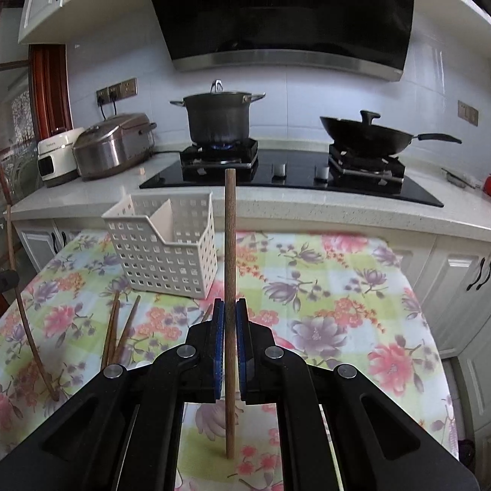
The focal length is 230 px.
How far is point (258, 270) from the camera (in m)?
0.41
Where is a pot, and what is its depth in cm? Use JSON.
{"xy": [218, 115], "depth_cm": 56.7}
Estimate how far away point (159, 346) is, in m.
0.29
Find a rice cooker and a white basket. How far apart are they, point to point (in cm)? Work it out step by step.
Rice cooker: at (56, 162), depth ≈ 73.1 cm
White basket: at (157, 256), depth ≈ 32.4 cm
Offset in the image plane ≈ 72.5 cm
Depth offset = 73.1 − 32.4 = 40.7 cm
Total distance = √(offset in the image plane² + depth offset²) = √(72.5² + 40.7²) = 83.1 cm
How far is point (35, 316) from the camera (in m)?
0.32
